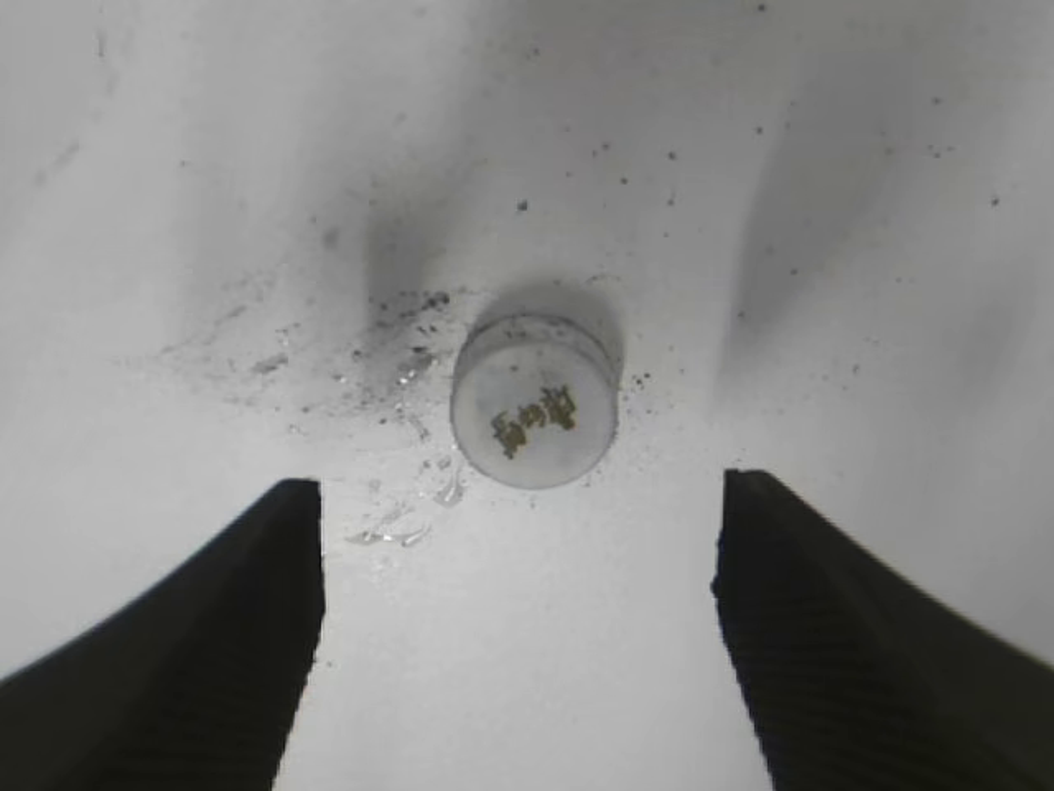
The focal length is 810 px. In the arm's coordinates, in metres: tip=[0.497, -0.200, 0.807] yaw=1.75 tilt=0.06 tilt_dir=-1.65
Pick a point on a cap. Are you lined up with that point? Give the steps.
Cap: pixel (536, 404)
Where the gripper would land: (529, 460)
Error right in the image ≈ 0.001 m
Error up in the image ≈ 0.011 m
Image right, in the arm's axes = (cos(yaw), sin(yaw)) = (cos(1.75), sin(1.75)) = (-0.178, 0.984)
Image up, in the arm's axes = (-sin(yaw), cos(yaw)) = (-0.984, -0.178)
Move = error right × image right + error up × image up = 0.001 × (-0.178, 0.984) + 0.011 × (-0.984, -0.178) = (-0.011, -0.001) m
Goal = tip + move = (0.497, -0.200) + (-0.011, -0.001) = (0.486, -0.201) m
Length of the move = √((-0.011)² + (-0.001)²) = 0.011 m
Lined up (within 0.02 m)? 0.011 < 0.02, so yes
